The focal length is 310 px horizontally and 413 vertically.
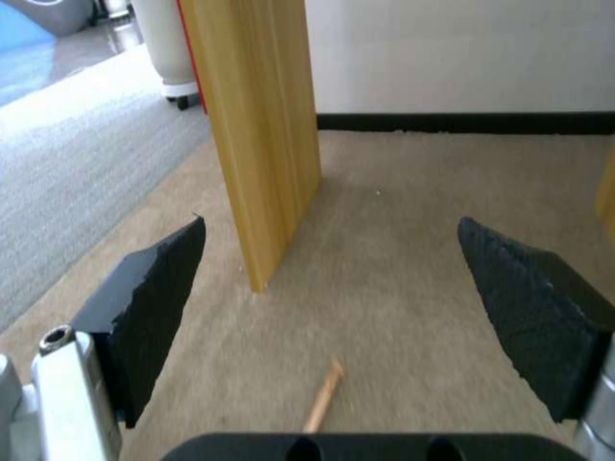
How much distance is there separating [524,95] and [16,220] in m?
1.69

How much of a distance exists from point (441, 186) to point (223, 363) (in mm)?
616

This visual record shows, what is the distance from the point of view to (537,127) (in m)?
0.87

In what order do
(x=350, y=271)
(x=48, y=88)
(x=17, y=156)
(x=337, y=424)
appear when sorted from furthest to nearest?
1. (x=48, y=88)
2. (x=17, y=156)
3. (x=350, y=271)
4. (x=337, y=424)

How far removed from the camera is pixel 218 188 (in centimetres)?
98.8

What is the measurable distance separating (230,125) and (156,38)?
1.22m

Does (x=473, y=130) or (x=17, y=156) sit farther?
(x=17, y=156)

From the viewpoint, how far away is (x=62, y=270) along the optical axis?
0.83 m

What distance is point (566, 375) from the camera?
74 mm

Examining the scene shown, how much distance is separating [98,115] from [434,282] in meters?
2.00

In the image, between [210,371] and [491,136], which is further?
[491,136]

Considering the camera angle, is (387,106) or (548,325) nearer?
(548,325)

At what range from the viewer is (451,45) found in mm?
881

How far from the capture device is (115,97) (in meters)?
2.00

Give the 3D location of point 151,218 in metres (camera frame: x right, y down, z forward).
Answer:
(-0.481, -0.027, 0.938)

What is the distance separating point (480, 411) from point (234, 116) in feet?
1.67

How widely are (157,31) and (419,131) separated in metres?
1.23

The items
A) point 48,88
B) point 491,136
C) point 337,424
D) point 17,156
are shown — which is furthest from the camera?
point 48,88

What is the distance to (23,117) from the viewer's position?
2039 millimetres

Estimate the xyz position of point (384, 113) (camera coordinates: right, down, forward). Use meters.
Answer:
(0.255, -0.295, 1.033)

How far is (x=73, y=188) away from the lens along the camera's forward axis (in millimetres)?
1175

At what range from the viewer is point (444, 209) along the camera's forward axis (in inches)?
29.02

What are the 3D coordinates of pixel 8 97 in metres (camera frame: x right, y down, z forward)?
(-2.229, -0.741, 2.254)
